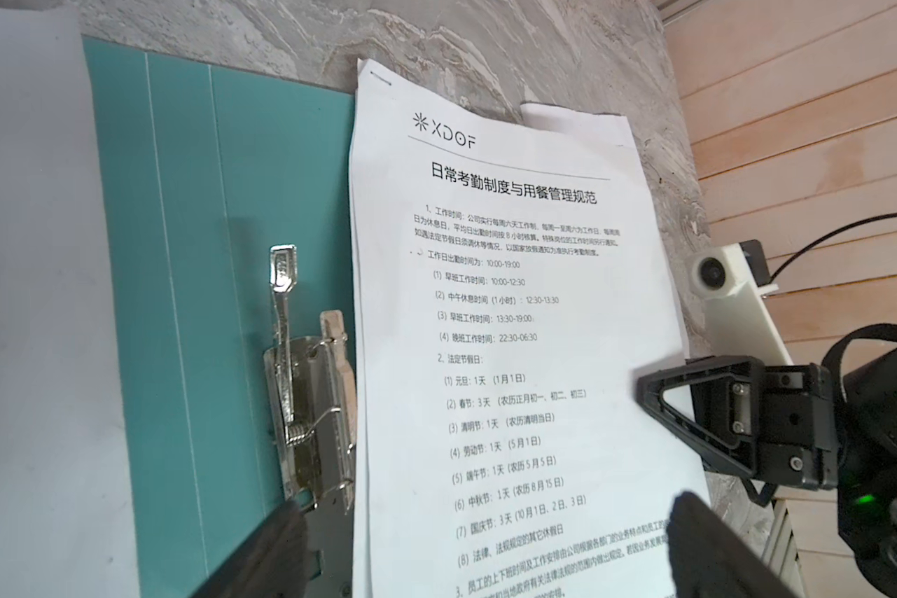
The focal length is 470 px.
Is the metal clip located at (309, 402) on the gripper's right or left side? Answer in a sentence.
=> The metal clip located at (309, 402) lies to the gripper's left.
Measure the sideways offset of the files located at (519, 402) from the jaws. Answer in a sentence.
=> Lining my fingers up with the files located at (519, 402) takes a sideways move of 1.7 centimetres right.
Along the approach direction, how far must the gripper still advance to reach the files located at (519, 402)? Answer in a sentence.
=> For the fingertips to be even with the files located at (519, 402), the arm must advance 11.6 centimetres.
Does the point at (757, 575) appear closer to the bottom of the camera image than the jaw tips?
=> Yep.
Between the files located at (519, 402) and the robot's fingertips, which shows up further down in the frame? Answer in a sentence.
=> In the frame, the robot's fingertips appear further down.
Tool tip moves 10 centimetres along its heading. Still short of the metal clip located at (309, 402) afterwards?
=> nope
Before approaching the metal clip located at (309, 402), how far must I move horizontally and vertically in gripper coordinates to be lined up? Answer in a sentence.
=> The alignment correction needed for the metal clip located at (309, 402) in the gripper's own frame is 6.8 centimetres left and 4.3 centimetres down.
